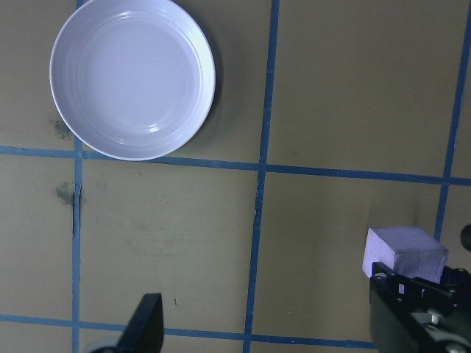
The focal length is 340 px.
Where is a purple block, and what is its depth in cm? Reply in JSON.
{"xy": [406, 249], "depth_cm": 36.3}
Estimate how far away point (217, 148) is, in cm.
44.2
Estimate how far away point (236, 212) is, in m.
0.452
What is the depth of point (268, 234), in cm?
45.5
